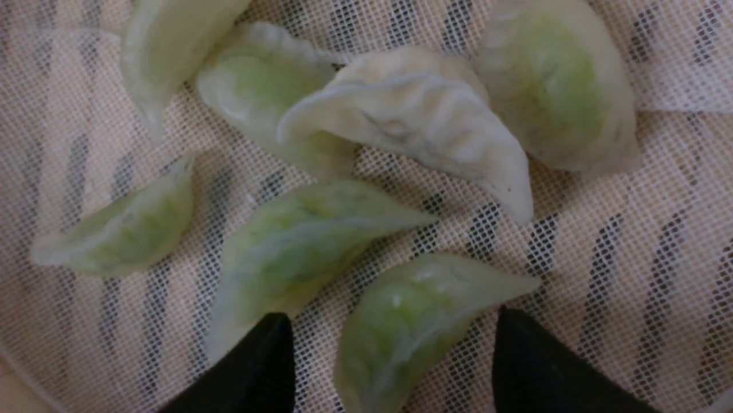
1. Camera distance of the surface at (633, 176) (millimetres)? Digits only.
112
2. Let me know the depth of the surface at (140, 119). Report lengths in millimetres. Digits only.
130
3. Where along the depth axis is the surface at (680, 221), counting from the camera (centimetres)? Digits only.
11.1
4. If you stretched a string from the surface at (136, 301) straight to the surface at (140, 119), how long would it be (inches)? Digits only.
1.9
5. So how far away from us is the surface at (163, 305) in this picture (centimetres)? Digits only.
13.7
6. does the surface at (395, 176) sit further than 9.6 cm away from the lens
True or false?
True
